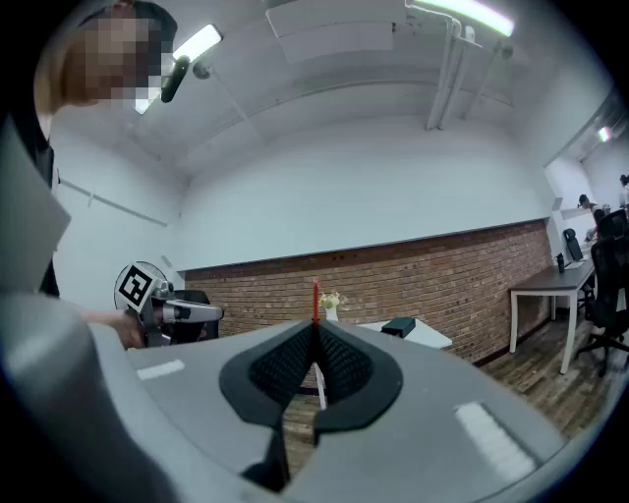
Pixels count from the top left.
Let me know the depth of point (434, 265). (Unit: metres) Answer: 1.167m, roughly.
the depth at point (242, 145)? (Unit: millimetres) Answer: 1834mm.
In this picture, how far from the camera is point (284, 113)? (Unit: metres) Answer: Roughly 1.477m.
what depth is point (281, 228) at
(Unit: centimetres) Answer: The depth is 145.2cm.
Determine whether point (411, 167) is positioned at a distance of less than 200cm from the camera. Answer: Yes.
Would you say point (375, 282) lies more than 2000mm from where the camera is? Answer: No.
